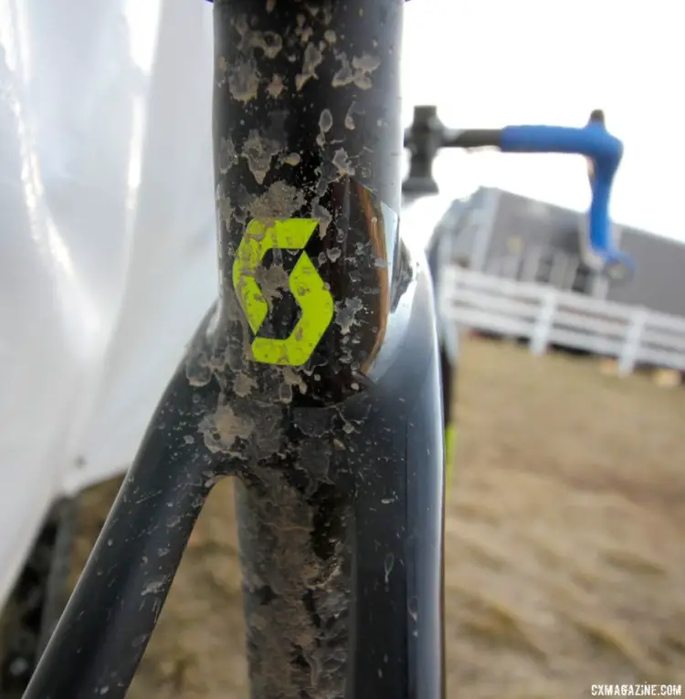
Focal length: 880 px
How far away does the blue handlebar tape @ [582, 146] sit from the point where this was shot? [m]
0.914 meters or so.

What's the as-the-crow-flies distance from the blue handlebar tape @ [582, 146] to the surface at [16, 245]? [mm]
That's roughly 570 millimeters.

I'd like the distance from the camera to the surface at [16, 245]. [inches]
31.4 inches from the camera.

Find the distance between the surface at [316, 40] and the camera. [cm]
Depth: 59.4 centimeters.

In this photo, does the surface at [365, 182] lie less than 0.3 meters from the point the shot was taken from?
no

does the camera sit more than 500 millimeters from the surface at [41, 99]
yes

